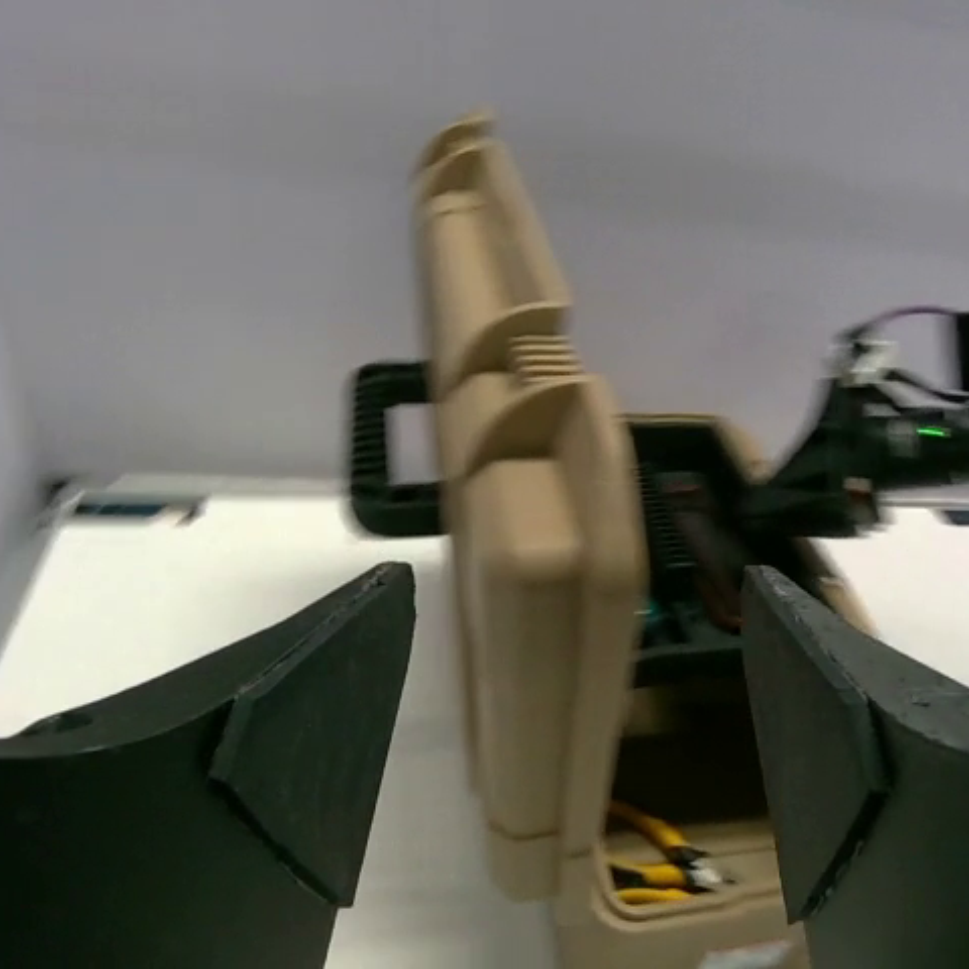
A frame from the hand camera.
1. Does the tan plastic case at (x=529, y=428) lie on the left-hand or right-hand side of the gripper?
Left, no doubt.
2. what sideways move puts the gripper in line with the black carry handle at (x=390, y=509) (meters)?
Estimate: 0.112m to the left.
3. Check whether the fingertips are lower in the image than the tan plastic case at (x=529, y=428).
Yes.
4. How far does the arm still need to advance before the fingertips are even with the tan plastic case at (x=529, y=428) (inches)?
3.7in along the approach axis.
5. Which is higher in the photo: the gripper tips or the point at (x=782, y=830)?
The gripper tips are higher in the photo.
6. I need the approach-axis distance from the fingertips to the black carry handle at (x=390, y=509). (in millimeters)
About 184mm, forward only.
